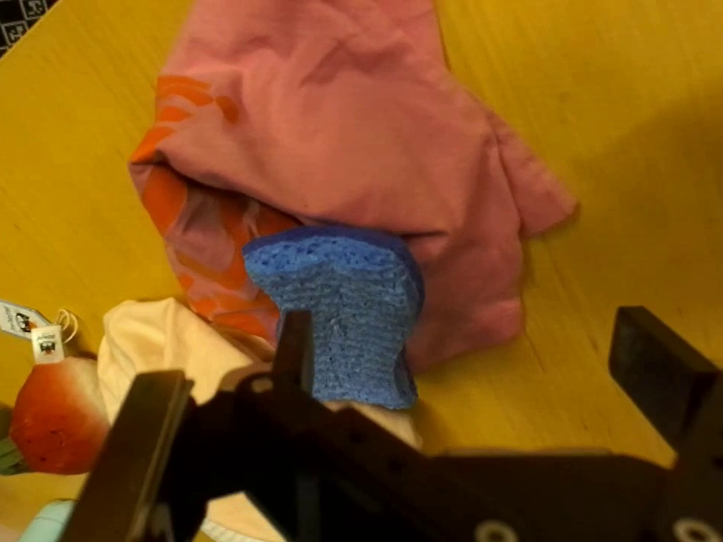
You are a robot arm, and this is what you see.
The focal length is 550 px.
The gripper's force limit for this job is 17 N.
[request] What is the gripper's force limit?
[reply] The gripper's force limit is 17 N.
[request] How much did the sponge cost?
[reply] Can't tell from the photo
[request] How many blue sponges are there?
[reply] Just one
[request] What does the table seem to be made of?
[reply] Wood
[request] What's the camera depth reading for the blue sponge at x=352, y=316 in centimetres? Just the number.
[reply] 23.4
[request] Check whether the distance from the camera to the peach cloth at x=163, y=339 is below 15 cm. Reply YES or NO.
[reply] NO
